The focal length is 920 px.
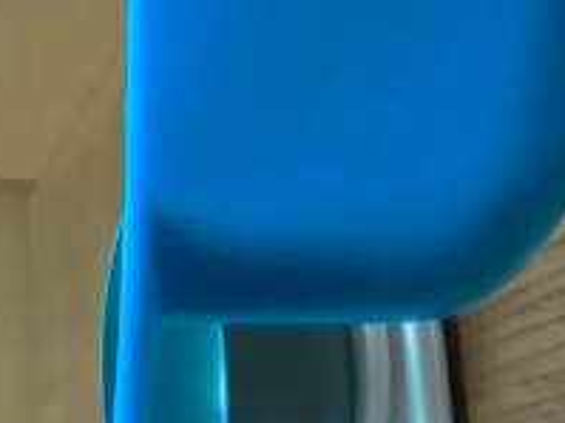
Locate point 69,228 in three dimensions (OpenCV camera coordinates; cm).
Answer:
(-23.0, 1.9, 97.9)

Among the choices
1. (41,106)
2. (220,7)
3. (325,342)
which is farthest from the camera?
(41,106)

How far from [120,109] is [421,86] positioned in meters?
0.751

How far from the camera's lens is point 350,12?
0.298ft

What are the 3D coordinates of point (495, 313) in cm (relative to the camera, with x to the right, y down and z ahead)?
(7.7, 3.9, 35.3)

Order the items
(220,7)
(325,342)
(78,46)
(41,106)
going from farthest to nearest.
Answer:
1. (41,106)
2. (78,46)
3. (325,342)
4. (220,7)

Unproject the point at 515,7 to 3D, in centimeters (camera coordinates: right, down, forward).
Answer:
(2.1, -1.9, 9.2)

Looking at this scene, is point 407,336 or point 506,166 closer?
point 506,166

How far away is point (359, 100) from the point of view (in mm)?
92

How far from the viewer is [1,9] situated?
780mm

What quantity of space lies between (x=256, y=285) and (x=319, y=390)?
26.5cm

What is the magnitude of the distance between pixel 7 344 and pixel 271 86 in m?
1.136

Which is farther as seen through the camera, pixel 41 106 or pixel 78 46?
pixel 41 106

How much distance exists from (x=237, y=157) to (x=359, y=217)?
0.53 inches

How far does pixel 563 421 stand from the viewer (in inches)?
12.52

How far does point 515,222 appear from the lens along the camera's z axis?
0.314ft

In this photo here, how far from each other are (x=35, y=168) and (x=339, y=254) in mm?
1103

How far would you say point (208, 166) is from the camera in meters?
0.090

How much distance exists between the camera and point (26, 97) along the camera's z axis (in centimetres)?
94.5

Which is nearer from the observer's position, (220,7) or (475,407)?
(220,7)

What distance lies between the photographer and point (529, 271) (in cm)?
33.9

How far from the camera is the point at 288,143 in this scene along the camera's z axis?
9.1 centimetres

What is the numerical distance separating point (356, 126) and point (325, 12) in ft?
0.036
